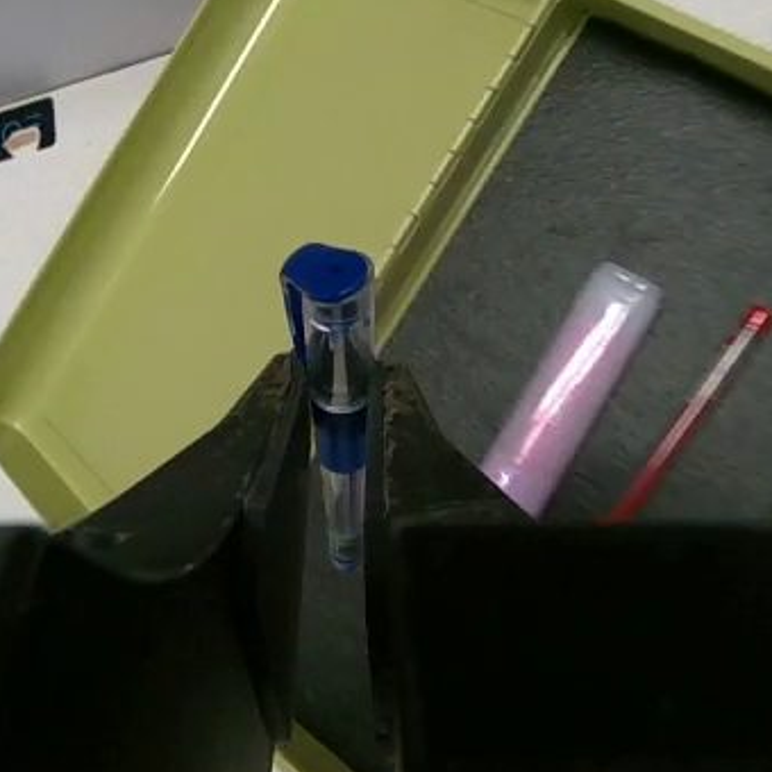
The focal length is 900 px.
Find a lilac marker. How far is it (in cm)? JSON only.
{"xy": [571, 387], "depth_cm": 28.7}
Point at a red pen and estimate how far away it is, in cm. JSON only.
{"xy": [689, 409], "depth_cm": 28.3}
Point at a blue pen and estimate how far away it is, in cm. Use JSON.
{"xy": [328, 323], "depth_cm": 12.2}
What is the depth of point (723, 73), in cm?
30.0
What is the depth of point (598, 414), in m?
0.290
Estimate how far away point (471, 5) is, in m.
0.354
